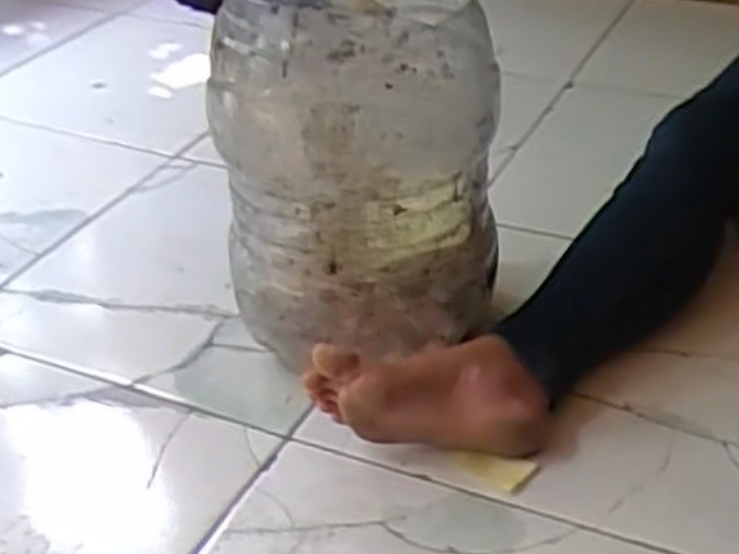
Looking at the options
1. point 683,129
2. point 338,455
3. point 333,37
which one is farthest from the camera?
point 683,129

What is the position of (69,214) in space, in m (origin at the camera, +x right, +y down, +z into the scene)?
(-0.360, -0.075, 1.235)

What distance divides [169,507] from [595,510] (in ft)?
1.105

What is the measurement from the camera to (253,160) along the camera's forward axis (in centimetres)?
79.7

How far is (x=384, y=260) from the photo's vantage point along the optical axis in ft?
2.747

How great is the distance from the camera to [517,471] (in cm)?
80.9

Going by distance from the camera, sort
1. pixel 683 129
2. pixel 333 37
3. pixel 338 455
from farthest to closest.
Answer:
1. pixel 683 129
2. pixel 338 455
3. pixel 333 37

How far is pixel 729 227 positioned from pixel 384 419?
1.417 feet

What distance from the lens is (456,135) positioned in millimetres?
809

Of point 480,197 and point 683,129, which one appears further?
point 683,129

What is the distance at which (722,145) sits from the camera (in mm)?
1010

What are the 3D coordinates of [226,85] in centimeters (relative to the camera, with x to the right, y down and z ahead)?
(-11.3, -15.1, 80.7)

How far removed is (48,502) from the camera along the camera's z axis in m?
0.838

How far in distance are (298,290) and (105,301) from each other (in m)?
0.311

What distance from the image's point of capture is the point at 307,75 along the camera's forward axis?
76.9 centimetres

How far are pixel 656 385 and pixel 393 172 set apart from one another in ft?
1.039

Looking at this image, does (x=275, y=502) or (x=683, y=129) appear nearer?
(x=275, y=502)

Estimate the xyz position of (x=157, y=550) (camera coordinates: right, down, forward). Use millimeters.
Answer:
(-163, 210, 782)

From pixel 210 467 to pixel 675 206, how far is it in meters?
0.519

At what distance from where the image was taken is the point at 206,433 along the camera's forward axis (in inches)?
35.01

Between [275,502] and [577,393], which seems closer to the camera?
[275,502]

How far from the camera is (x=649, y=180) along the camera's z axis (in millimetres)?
1011

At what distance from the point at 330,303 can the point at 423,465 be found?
15.6 cm
